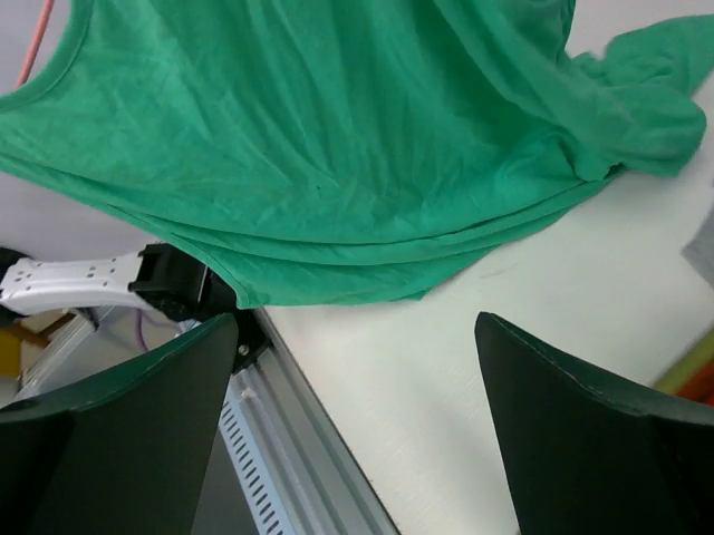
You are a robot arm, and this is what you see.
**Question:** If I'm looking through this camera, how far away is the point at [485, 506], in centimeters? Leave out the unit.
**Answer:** 36.1

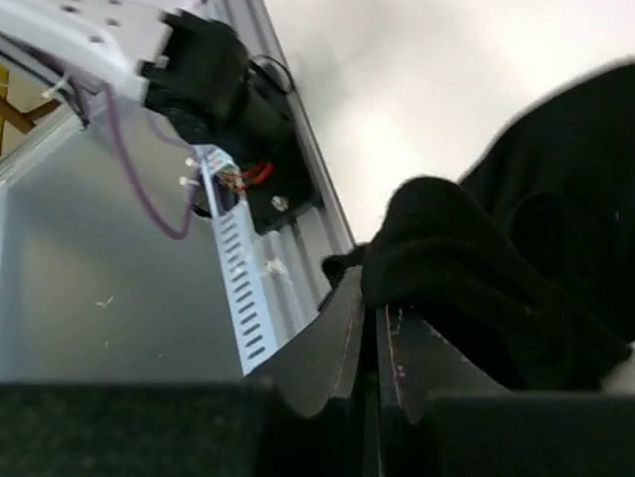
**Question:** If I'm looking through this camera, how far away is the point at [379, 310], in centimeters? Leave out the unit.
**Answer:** 11.2

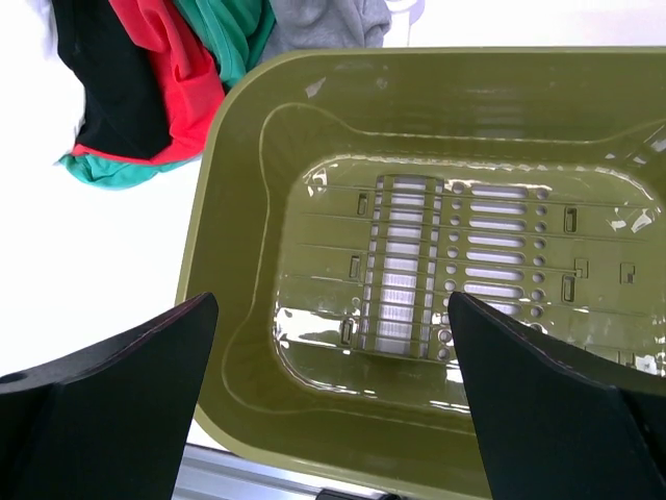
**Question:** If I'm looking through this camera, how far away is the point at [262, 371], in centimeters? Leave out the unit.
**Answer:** 35.6

